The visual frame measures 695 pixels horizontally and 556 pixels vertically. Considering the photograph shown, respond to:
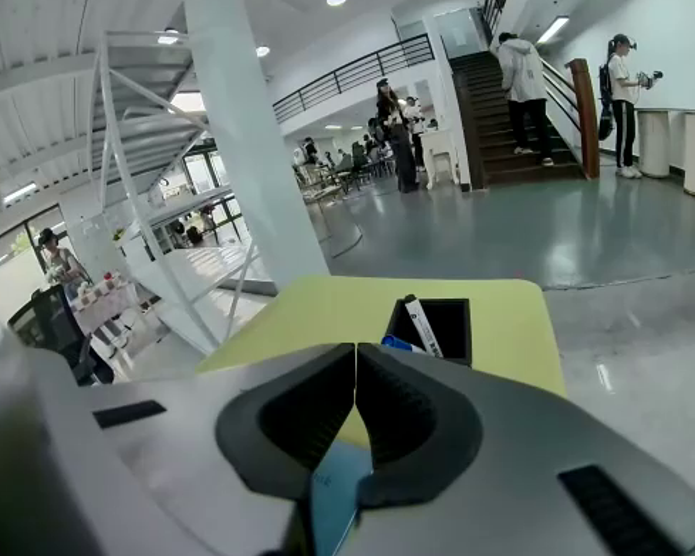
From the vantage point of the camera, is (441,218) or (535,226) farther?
(441,218)

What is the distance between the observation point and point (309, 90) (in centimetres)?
443.4

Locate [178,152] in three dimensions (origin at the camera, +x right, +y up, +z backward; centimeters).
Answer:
(-123.2, 83.9, -115.1)

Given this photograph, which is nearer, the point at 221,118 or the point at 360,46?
the point at 221,118

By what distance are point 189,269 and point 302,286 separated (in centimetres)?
116.1

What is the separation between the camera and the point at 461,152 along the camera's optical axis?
1.907 m

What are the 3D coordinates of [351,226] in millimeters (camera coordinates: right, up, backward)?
(44, 542, -2236)

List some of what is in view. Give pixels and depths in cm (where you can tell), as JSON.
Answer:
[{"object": "black box", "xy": [434, 326], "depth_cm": 25.0}, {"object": "notebook", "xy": [330, 502]}]

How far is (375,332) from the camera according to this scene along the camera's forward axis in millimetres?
380

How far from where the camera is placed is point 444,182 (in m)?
2.635

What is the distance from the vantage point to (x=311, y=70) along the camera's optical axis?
409.0 cm

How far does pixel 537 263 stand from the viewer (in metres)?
0.927

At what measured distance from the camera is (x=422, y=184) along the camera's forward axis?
9.610ft

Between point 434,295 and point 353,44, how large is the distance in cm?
646.9

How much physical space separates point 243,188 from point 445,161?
9.145ft

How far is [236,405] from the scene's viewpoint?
60 mm

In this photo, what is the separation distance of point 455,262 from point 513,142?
216.1cm

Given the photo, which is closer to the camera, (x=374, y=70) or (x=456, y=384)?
(x=456, y=384)
